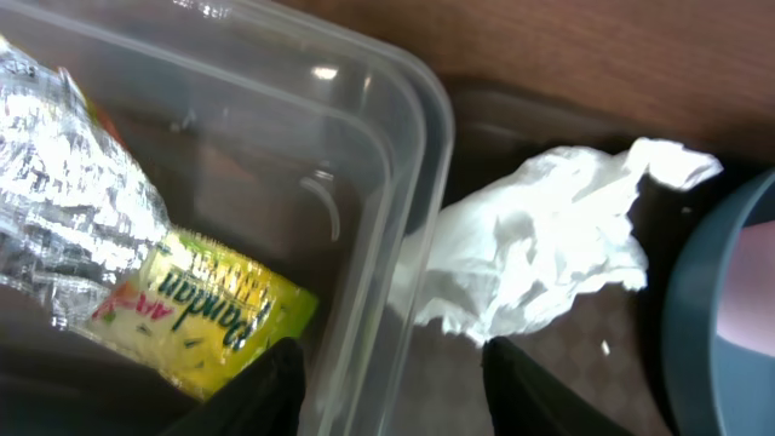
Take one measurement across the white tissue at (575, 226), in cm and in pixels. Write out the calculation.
Physical size ≈ 14.9 cm
Endpoints: (422, 287), (720, 169)
Size in the image = sqrt((720 - 422)^2 + (287 - 169)^2) = 321 px
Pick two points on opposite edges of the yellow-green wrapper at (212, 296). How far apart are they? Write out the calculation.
Physical size ≈ 5.2 cm
Endpoints: (167, 376), (238, 253)
Size in the image = sqrt((238 - 167)^2 + (376 - 253)^2) = 142 px
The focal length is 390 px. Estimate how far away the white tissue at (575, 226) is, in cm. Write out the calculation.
Depth = focal length * physical size / size in the image = 390 * 14.9 / 321 = 18.1 cm
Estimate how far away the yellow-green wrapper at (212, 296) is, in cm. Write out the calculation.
Depth = focal length * physical size / size in the image = 390 * 5.2 / 142 = 14.3 cm
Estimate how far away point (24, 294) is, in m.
0.153
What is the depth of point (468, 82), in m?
0.200
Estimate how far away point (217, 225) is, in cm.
16.9
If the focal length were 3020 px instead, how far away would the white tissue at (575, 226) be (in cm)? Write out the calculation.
Depth = focal length * physical size / size in the image = 3020 * 14.9 / 321 = 140.2 cm
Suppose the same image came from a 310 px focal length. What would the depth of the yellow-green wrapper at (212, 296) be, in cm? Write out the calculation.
Depth = focal length * physical size / size in the image = 310 * 5.2 / 142 = 11.4 cm
